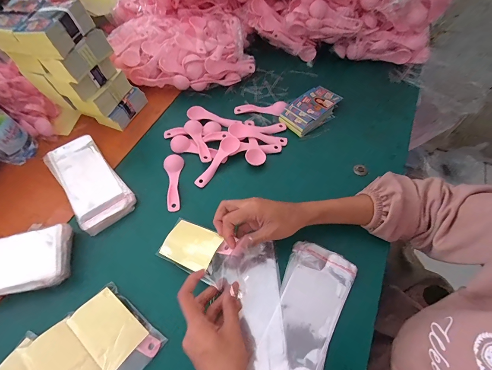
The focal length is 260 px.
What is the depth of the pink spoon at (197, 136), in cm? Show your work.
Opposite edges: (189, 120), (211, 160)
Actual size across the line of sight ≈ 8.9 cm
Size in pixels = √((211 − 189)² + (160 − 120)²) = 46 px
Depth = focal length × actual size / size in pixels = 260 × 8.9 / 46 = 50.3 cm
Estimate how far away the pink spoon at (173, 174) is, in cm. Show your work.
Opposite edges: (173, 153), (173, 212)
Actual size across the line of sight ≈ 10.3 cm
Size in pixels = 212 − 153 = 59 px
Depth = focal length × actual size / size in pixels = 260 × 10.3 / 59 = 45.4 cm
